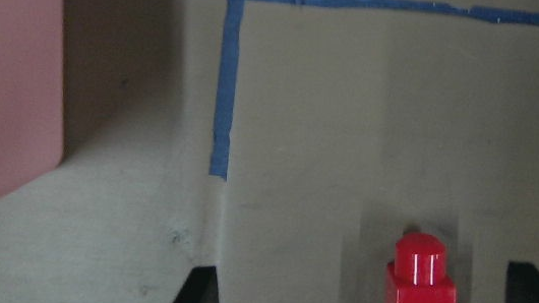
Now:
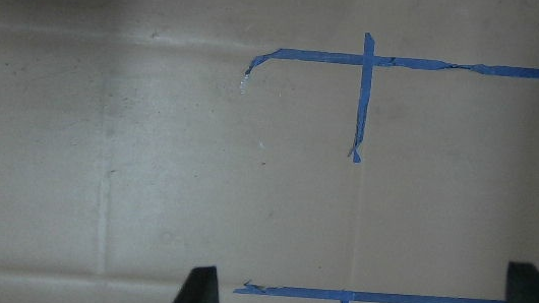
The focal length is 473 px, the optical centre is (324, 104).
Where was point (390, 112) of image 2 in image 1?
out of view
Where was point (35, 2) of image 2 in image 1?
out of view
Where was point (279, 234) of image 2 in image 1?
out of view
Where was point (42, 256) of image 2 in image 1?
out of view
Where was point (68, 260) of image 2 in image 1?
out of view
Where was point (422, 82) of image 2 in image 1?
out of view
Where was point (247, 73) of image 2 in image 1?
out of view
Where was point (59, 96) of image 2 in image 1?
out of view
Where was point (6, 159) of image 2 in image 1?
out of view
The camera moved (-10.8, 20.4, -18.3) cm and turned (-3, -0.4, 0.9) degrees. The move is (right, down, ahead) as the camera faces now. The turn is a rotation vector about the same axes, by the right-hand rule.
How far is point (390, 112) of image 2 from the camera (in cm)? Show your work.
Match in image 1: out of view, so can't triangulate
Depth by eye: about 47.0 cm
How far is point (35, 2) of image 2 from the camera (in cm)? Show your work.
Match in image 1: out of view, so can't triangulate
Depth by eye: about 44.9 cm
